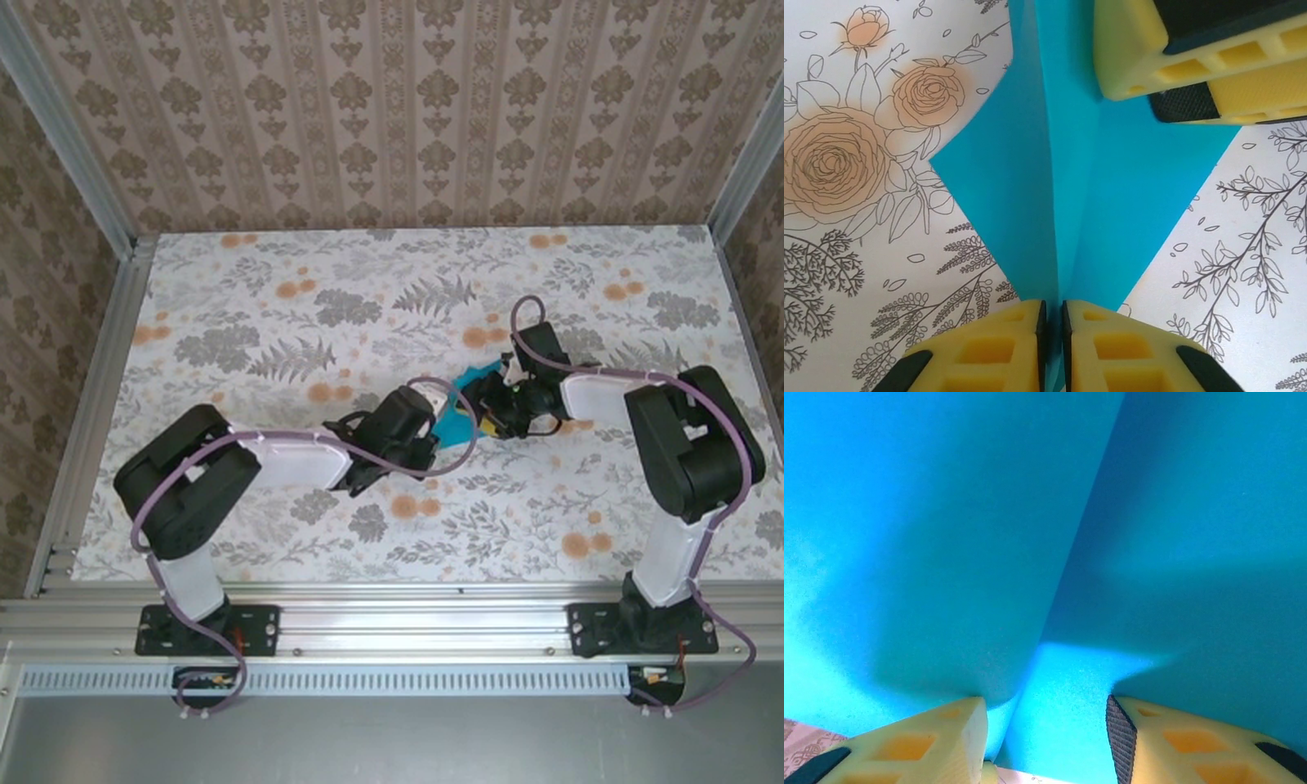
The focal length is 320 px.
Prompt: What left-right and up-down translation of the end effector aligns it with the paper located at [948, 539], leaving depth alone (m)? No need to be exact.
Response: left 0.02, then up 0.05

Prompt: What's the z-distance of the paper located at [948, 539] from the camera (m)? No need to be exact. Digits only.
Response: 0.07

